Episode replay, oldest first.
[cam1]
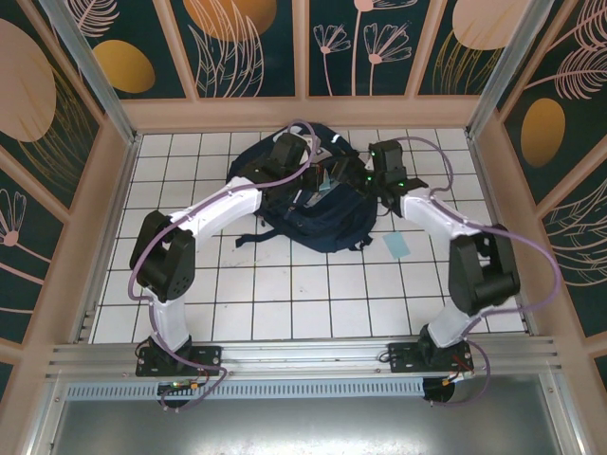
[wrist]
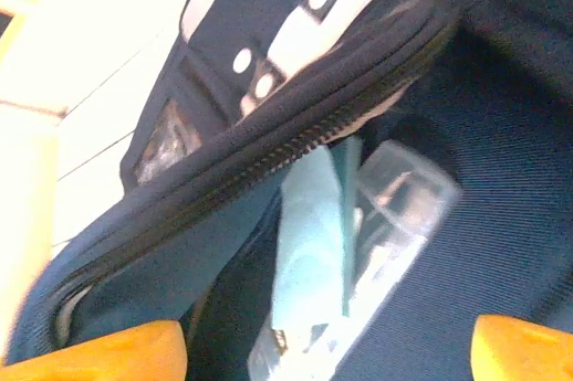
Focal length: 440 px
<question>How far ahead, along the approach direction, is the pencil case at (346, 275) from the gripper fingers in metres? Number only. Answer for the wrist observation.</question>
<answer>0.075</answer>
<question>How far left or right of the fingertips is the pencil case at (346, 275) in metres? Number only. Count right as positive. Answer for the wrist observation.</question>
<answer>0.010</answer>
